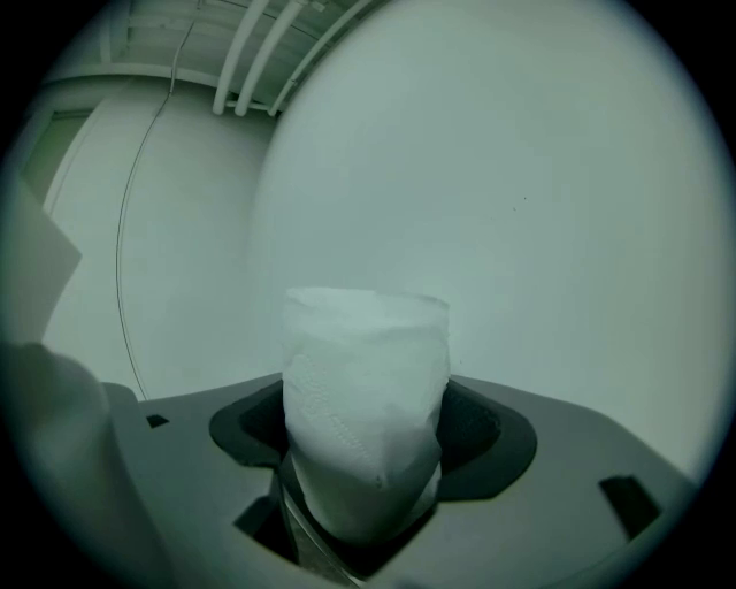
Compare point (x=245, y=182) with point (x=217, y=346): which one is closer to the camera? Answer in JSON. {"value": "point (x=217, y=346)"}
